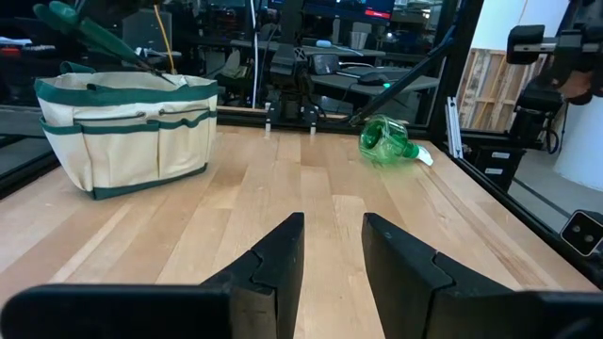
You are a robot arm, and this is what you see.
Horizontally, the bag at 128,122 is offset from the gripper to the left.
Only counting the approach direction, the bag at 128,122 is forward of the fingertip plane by 286 millimetres.
